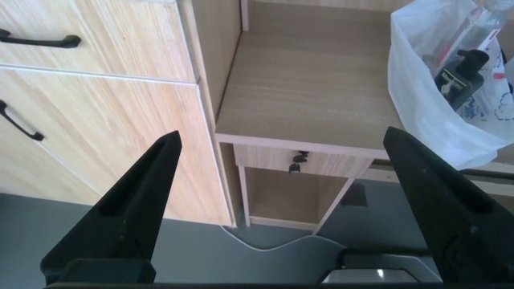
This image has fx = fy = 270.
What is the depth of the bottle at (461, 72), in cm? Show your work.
Real span: about 6.4 cm
Edges: (451, 62), (477, 88)
Span in pixels = sqrt((477 - 451)^2 + (88 - 62)^2) = 37 px
Distance = focal length * real span / span in pixels = 270 * 6.4 / 37 = 46.7 cm
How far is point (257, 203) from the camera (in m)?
1.060
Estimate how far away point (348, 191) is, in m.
1.225
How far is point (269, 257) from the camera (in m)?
1.075
